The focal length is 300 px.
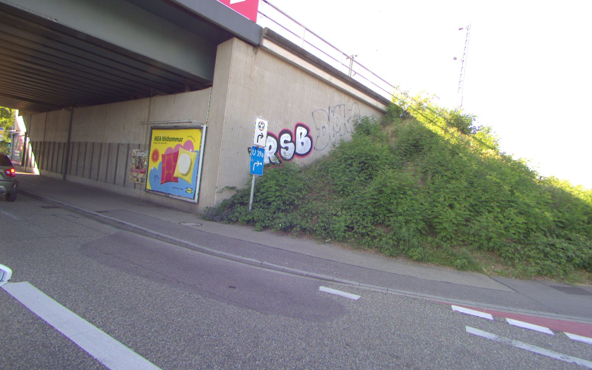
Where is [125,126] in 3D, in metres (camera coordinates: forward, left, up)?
(14.93, 8.43, 3.15)

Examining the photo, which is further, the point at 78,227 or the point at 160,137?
the point at 160,137

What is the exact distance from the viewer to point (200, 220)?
9.76 metres

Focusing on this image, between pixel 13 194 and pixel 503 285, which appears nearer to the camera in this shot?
pixel 503 285

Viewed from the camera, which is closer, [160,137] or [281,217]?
[281,217]

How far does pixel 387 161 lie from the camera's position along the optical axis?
11.0 m

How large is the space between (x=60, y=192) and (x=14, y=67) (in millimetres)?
5570

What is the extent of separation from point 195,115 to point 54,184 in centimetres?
1080

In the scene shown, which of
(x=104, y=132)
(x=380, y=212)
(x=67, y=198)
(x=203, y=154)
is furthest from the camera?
(x=104, y=132)

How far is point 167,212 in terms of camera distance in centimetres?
1079

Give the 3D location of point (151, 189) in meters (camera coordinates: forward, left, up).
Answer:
(12.86, 6.14, 0.15)

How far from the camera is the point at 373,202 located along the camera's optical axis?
8897 millimetres

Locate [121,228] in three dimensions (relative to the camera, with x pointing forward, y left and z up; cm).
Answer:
(818, 471, -90)

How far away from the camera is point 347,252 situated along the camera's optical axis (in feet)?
25.3

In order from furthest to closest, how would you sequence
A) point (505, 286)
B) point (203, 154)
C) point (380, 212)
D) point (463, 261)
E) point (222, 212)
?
point (203, 154) → point (222, 212) → point (380, 212) → point (463, 261) → point (505, 286)

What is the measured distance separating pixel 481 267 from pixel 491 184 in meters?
3.03

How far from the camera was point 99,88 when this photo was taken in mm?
15162

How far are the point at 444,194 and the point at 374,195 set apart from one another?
198 centimetres

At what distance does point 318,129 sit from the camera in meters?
13.8

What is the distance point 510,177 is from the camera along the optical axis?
10103 mm

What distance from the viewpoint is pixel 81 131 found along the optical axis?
1833cm

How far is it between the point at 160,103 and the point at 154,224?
6759 millimetres

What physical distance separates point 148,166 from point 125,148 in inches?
112
